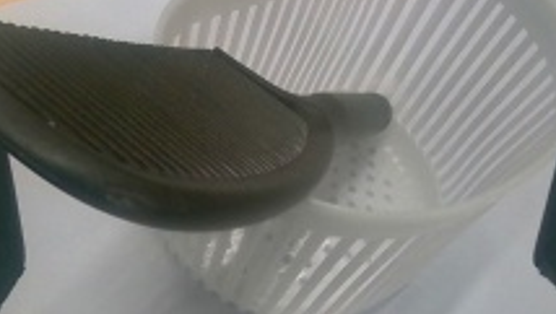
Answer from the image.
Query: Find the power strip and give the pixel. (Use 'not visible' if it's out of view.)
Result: not visible
